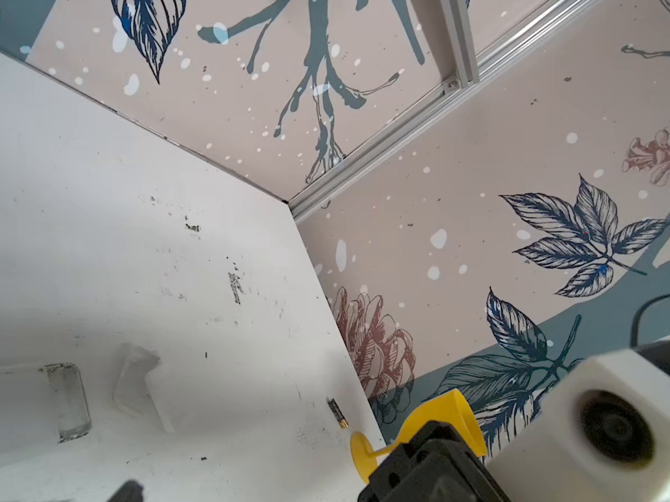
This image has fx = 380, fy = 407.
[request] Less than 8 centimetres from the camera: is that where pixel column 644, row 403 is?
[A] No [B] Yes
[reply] [A]
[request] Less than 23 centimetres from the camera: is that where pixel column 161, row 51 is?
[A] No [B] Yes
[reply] [A]
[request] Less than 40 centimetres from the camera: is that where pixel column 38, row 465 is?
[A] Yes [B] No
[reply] [A]
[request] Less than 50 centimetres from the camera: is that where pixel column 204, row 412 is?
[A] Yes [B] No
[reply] [A]
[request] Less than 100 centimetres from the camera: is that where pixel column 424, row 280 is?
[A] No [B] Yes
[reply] [B]
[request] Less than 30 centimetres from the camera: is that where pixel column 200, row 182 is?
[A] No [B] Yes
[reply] [A]
